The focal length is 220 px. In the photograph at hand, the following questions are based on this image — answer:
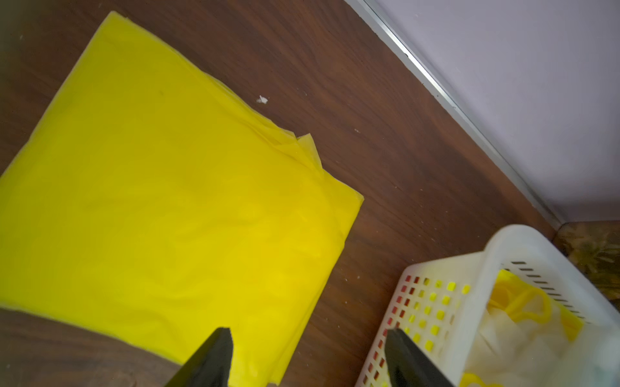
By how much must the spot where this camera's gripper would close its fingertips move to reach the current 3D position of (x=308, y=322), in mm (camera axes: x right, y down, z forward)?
(-1, 48, 102)

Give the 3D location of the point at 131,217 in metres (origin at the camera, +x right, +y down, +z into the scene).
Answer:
(-0.123, 0.007, 0.149)

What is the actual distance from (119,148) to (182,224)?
63 millimetres

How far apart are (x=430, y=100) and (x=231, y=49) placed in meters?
0.236

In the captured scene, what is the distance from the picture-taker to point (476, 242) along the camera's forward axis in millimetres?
284

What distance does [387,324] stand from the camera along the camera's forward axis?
8.01 inches

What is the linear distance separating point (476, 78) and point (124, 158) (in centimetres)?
35.0

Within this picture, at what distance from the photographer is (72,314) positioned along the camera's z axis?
0.444ft

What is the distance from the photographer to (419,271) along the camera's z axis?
0.669 ft

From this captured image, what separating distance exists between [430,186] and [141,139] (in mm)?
288

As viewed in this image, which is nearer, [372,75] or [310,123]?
[310,123]

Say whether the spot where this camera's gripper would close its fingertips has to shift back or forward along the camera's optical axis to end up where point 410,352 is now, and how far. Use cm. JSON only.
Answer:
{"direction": "back", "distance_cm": 2.1}

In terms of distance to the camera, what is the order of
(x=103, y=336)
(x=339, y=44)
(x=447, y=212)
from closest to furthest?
(x=103, y=336) < (x=339, y=44) < (x=447, y=212)

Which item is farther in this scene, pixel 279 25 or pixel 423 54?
pixel 423 54

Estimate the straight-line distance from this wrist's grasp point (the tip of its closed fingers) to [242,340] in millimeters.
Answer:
101

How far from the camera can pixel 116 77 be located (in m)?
0.151

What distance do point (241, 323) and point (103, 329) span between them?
8.7 cm

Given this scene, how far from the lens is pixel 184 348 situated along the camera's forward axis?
0.506ft

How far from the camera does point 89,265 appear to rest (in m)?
0.140

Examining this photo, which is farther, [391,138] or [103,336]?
[391,138]

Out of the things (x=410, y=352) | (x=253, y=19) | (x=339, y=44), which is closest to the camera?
(x=410, y=352)

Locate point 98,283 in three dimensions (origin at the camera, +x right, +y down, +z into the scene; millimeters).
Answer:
(-138, 46, 141)

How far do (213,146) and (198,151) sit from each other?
1.1 centimetres

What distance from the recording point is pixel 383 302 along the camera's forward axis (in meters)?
0.228

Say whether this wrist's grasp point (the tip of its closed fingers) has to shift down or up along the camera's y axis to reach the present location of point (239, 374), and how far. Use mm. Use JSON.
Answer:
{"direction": "down", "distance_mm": 70}

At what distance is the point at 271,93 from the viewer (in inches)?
7.85

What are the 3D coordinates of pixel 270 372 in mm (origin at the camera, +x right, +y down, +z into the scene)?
(-32, 125, 175)
